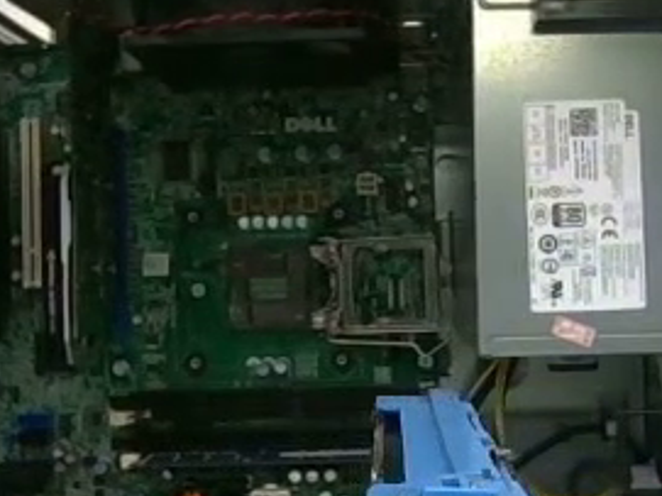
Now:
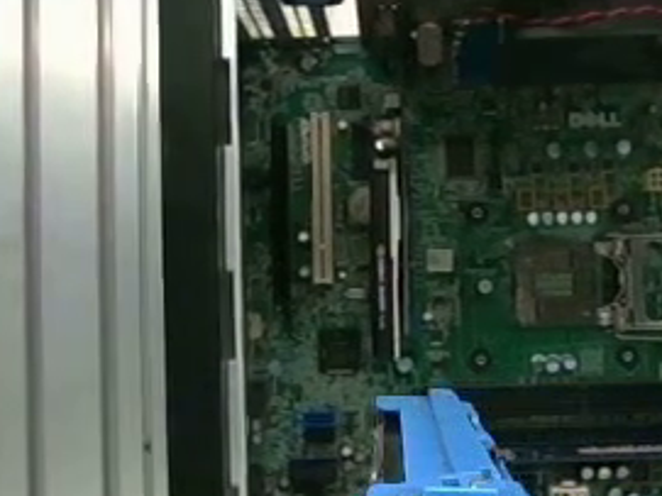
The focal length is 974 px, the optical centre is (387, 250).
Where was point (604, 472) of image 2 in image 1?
[312, 475]
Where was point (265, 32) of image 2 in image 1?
out of view
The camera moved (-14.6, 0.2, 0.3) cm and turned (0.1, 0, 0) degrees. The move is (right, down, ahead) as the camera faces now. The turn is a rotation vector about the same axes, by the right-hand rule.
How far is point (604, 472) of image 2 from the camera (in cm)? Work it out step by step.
In image 1: (312, 475)
Lens distortion: small
With the camera's turn undone = (312, 475) rotated by (-0.1, 0, 0) degrees = (312, 477)
Parallax in x = 312 - 604 = -292 px
Pixels from centre = 312 - 387 = -75 px
Depth = (focal length * move right - pixels from centre * move ahead) / parallax = (974 * (-14.6) - (-75) * 0.3) / (-292) = (-14220.4 - (-22.5)) / (-292) = -14197.9 / (-292) = 48.6 cm
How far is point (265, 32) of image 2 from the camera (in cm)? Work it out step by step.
In image 1: out of view, so can't triangulate
Depth by eye ≈ 47.2 cm
